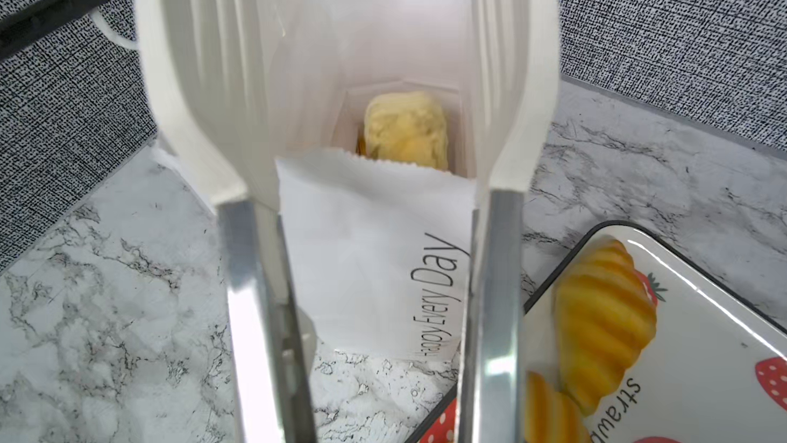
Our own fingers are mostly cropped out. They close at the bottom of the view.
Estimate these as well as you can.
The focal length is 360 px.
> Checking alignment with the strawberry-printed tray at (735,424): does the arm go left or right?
Right.
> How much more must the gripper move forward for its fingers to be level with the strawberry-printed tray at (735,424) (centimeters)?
12.6 cm.
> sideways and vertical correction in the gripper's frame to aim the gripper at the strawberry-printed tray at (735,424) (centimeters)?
Right: 28.4 cm, then down: 19.1 cm.
